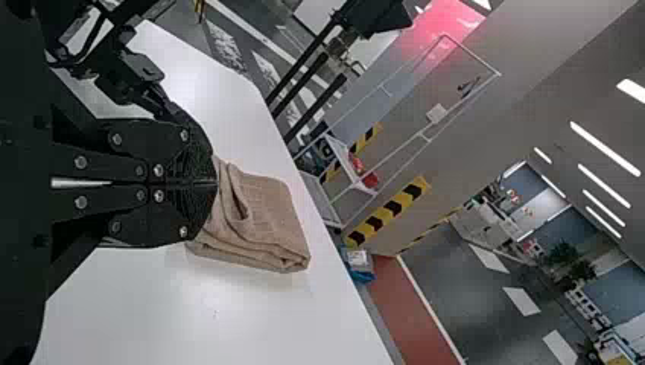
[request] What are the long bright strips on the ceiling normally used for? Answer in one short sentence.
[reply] They are lights used to illuminate the room.
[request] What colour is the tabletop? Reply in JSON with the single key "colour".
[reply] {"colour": "white"}
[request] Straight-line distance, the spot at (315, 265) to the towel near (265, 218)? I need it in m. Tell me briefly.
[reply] roughly 0.17 m
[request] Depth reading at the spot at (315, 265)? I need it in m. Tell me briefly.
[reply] Somewhere near 0.63 m.
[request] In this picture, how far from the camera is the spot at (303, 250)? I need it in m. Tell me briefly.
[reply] Estimated at 0.52 m.
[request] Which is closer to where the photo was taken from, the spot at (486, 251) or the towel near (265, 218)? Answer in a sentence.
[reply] The closer one is the towel near (265, 218).
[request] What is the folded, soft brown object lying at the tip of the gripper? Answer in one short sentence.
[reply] It is a folded towel.
